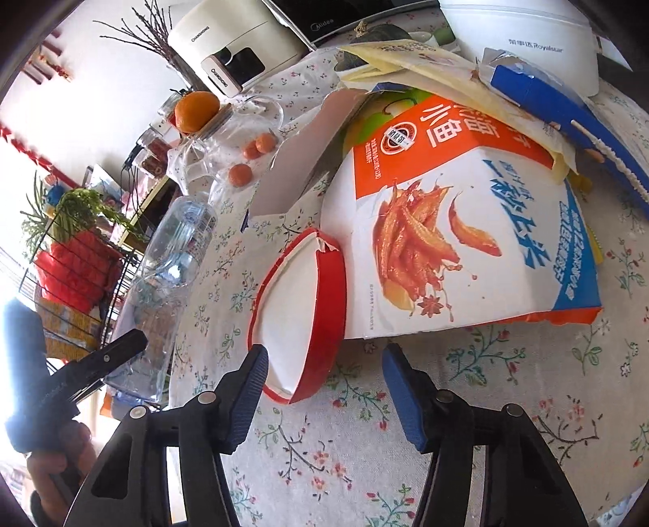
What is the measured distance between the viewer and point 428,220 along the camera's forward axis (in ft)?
0.30

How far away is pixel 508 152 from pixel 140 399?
288mm

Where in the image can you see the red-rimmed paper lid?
[292, 324]

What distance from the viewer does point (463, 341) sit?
0.409ft

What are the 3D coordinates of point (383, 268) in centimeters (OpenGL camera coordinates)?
(2.4, 0.7, -10.4)

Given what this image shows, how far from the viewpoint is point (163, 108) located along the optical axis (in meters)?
0.44

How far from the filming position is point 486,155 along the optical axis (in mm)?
76

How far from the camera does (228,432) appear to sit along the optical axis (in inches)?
2.52

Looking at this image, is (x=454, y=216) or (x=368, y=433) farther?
(x=368, y=433)

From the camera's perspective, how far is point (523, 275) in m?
0.06

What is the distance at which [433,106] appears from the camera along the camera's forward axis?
0.326 ft

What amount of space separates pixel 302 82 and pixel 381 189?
43.8 centimetres

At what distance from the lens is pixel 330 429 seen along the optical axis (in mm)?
142

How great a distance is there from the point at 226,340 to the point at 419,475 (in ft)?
0.68

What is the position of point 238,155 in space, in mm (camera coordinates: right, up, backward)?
(-175, 258, -429)

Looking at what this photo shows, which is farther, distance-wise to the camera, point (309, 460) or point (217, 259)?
point (217, 259)

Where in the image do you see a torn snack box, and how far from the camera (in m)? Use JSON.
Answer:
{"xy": [458, 235], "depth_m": 0.080}

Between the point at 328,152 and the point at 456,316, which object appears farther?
the point at 328,152
